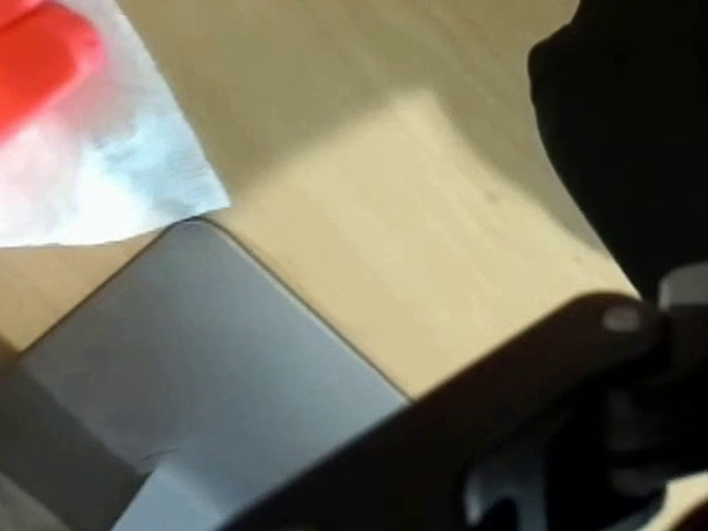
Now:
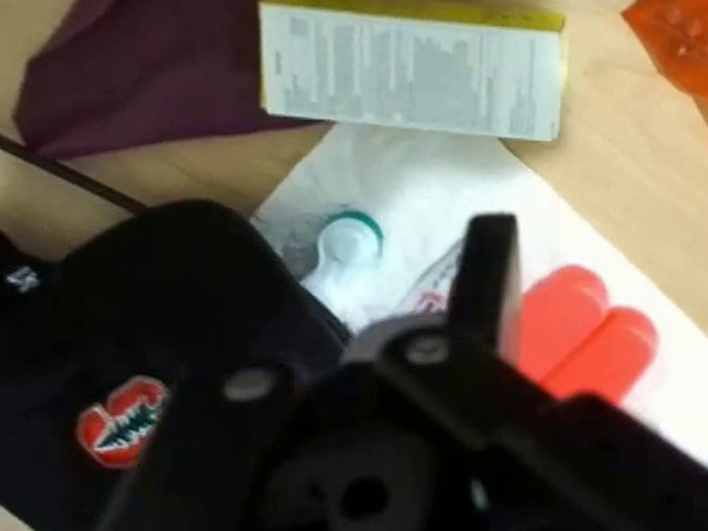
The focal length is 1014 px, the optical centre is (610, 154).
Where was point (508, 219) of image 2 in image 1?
moved
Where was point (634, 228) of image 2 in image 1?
out of view
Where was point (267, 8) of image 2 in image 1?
out of view
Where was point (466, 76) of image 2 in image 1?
out of view
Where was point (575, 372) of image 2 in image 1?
out of view
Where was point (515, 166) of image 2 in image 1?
out of view
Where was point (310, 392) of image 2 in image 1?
on the gripper
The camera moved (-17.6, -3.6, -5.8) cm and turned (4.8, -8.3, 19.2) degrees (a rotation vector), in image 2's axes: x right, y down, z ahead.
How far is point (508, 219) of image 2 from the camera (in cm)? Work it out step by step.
Same point in image 1: it moved, so can't triangulate
Depth by eye ≈ 15.0 cm
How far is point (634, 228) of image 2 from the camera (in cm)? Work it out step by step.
Same point in image 1: out of view, so can't triangulate
Depth by eye ≈ 50.6 cm
